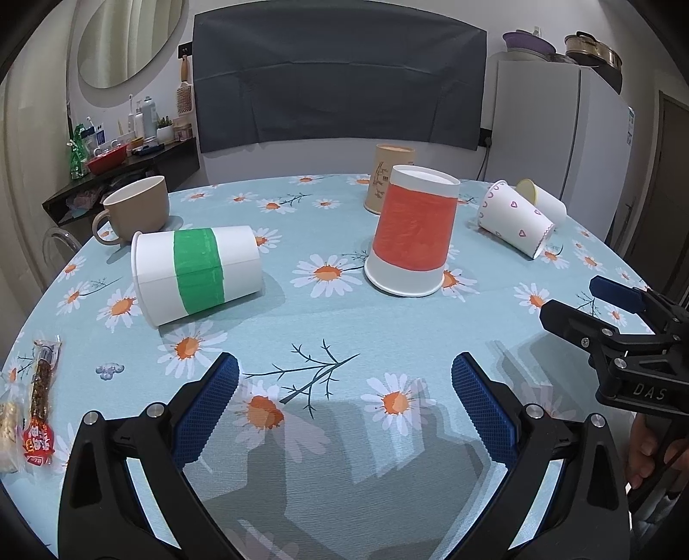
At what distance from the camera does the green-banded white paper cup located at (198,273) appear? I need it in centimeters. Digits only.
15.5
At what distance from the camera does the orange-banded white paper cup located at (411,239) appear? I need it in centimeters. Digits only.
18.7
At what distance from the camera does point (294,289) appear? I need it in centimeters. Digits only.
21.5
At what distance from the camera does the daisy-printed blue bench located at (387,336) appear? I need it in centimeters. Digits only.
17.9
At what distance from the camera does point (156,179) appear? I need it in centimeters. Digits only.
29.6
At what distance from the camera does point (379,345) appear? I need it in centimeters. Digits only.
17.3
